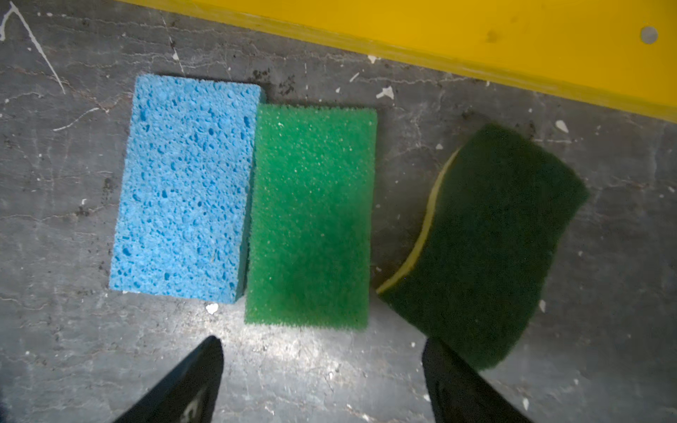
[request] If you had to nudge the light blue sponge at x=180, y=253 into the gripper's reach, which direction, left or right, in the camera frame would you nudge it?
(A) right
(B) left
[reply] A
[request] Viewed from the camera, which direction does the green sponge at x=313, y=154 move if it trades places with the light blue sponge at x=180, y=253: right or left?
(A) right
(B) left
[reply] B
